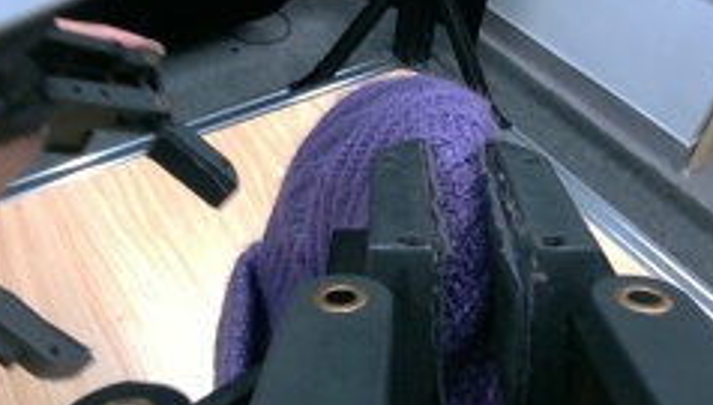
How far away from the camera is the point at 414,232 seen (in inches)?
3.14

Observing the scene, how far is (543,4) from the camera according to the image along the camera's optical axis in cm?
170.5

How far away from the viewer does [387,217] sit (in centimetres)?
8.4

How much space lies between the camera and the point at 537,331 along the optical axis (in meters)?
0.076

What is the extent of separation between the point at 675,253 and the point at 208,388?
1.187 m

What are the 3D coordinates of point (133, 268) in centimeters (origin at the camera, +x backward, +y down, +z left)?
(-54.8, 5.3, 18.0)

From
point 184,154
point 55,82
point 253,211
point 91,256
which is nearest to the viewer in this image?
point 55,82

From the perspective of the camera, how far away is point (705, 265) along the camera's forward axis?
4.417 ft

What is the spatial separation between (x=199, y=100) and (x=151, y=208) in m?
1.089

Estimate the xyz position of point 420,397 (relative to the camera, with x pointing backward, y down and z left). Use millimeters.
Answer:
(-80, 23, -8)

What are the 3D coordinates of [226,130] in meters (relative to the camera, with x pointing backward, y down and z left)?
(-0.672, -0.074, 0.132)

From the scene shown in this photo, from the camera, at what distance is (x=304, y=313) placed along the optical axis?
6.8 cm

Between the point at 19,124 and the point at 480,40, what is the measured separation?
5.854ft

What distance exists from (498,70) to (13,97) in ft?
5.511

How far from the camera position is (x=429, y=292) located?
78mm

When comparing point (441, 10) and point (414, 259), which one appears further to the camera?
point (441, 10)

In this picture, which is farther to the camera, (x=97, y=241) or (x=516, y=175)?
(x=97, y=241)

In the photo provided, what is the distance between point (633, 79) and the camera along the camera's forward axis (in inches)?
61.45

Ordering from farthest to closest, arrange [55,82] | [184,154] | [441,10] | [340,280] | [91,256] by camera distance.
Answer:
1. [441,10]
2. [91,256]
3. [184,154]
4. [55,82]
5. [340,280]

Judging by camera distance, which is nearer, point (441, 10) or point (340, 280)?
point (340, 280)

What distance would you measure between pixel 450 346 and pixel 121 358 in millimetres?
450

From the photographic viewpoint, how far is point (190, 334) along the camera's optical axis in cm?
50.9

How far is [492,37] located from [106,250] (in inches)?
61.68
